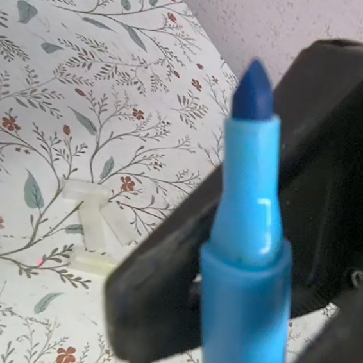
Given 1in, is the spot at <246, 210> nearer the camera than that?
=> no
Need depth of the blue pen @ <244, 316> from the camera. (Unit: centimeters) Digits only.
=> 6.6
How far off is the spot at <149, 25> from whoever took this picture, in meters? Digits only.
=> 0.551
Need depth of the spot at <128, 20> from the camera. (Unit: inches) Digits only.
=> 20.8
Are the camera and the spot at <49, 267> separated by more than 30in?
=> no
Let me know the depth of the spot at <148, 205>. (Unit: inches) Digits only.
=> 16.0
